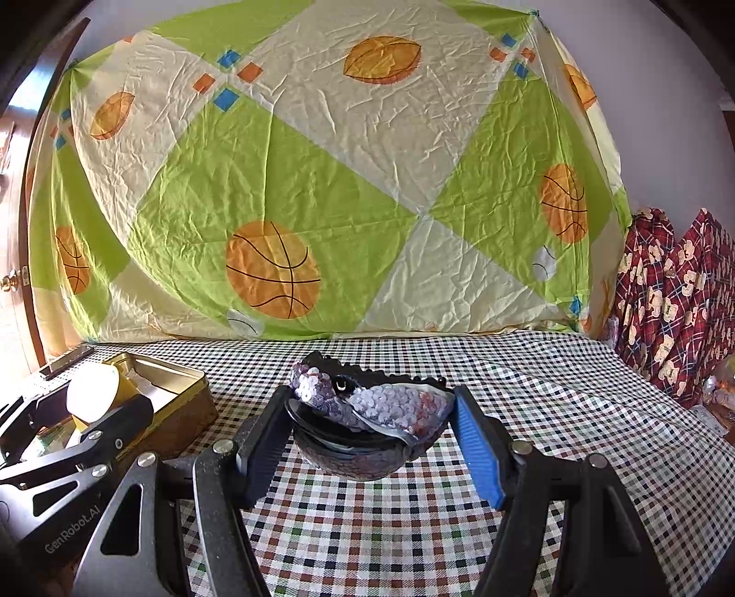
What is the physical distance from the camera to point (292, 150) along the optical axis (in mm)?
364

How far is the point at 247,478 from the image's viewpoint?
64 mm

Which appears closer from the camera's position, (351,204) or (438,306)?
(351,204)

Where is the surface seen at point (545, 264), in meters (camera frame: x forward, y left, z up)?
(0.453, -0.328, 0.098)

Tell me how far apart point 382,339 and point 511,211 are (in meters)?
0.320

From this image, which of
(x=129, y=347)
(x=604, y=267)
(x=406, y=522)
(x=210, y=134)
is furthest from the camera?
(x=604, y=267)

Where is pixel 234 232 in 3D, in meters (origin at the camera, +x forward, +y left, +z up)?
(0.390, 0.211, 0.130)

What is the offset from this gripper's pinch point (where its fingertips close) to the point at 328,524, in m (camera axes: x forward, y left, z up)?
(0.025, 0.030, -0.107)

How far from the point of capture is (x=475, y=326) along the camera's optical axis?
0.476 meters

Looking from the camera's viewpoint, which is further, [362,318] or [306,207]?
[362,318]

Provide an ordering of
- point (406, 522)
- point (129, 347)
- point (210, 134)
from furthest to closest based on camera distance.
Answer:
point (129, 347) → point (210, 134) → point (406, 522)

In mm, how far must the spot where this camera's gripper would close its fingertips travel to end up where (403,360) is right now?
284

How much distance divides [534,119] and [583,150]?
0.146 m

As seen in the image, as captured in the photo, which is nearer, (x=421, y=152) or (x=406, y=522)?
(x=406, y=522)

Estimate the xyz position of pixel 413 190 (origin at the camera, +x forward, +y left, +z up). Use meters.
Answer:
(0.402, -0.065, 0.194)

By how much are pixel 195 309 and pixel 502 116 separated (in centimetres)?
65.3

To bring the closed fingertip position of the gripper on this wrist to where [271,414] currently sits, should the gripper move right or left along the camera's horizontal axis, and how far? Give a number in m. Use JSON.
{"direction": "left", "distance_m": 0.037}

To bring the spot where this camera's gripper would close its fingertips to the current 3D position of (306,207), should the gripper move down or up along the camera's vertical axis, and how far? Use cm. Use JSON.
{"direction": "up", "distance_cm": 20.0}

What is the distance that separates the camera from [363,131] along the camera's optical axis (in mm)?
368

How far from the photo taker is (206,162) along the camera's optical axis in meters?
0.348

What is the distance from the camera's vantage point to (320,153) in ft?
1.217

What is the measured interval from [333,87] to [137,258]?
0.460 metres

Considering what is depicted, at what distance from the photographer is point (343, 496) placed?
181 millimetres

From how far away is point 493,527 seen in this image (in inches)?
5.55

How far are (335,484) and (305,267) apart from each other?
1.030 feet

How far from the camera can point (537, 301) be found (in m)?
0.469

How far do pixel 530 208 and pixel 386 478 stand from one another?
0.480 metres
